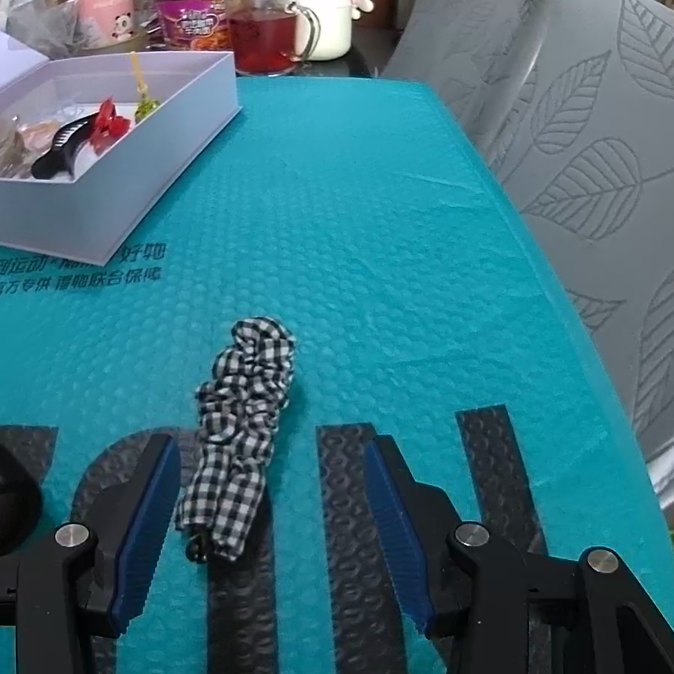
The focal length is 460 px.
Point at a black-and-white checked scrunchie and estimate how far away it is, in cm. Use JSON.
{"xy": [242, 402], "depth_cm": 17.1}
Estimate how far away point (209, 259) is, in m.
0.256
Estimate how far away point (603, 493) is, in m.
0.146
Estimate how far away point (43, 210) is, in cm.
23.9
